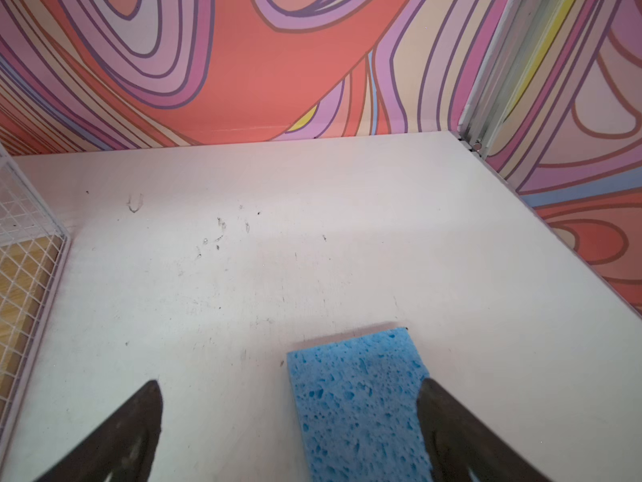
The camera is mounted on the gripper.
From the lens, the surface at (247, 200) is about 280 millimeters away.
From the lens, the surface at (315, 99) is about 380 millimeters away.
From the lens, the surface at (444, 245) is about 251 millimeters away.
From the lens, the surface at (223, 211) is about 266 millimeters away.
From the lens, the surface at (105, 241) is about 228 millimeters away.
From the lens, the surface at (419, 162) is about 343 millimeters away.
